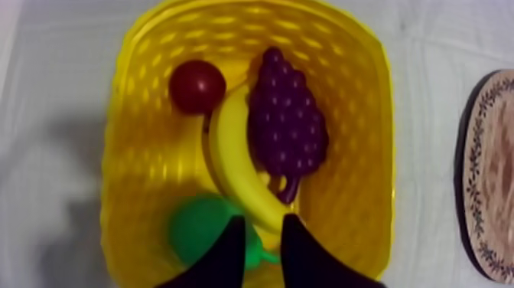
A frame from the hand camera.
Question: Depth of the small red fruit from the viewer?
a) 47 centimeters b) 14 centimeters c) 86 centimeters d) 25 centimeters
Answer: d)

Question: How far would I have to move to get from the banana near (232, 161) to the green pear near (196, 230) in a straight line?
a) 3 centimeters b) 14 centimeters c) 7 centimeters
Answer: c)

Question: In three-dimensional space, how far apart are the small red fruit near (196, 86) and the yellow basket near (360, 153)?
a) 7 centimeters b) 15 centimeters
Answer: b)

Question: In this image, is the small red fruit narrower than 7 centimeters?
a) No b) Yes
Answer: b)

